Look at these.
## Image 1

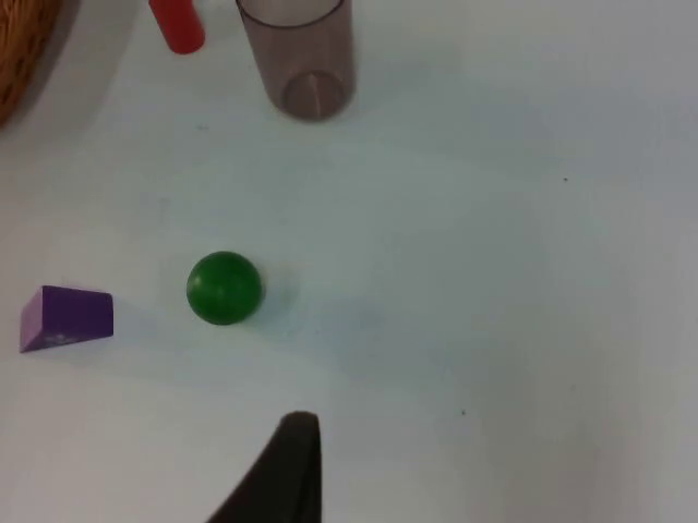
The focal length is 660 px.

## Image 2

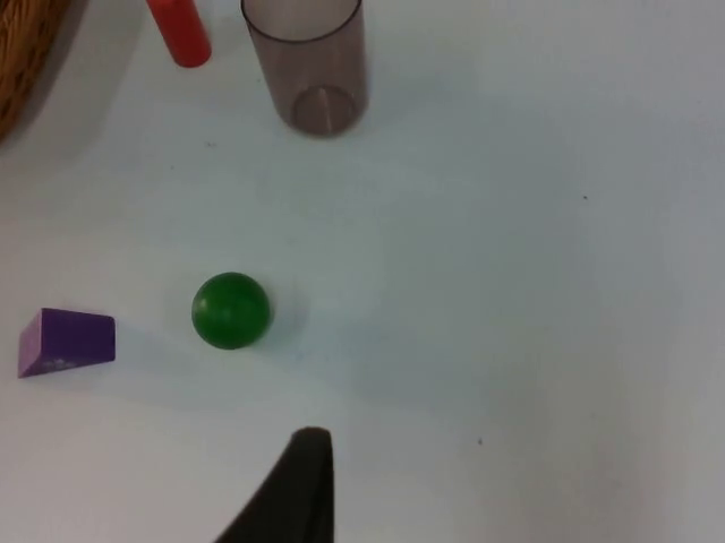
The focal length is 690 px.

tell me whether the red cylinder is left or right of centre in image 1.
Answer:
Left
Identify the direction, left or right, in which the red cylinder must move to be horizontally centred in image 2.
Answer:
Right
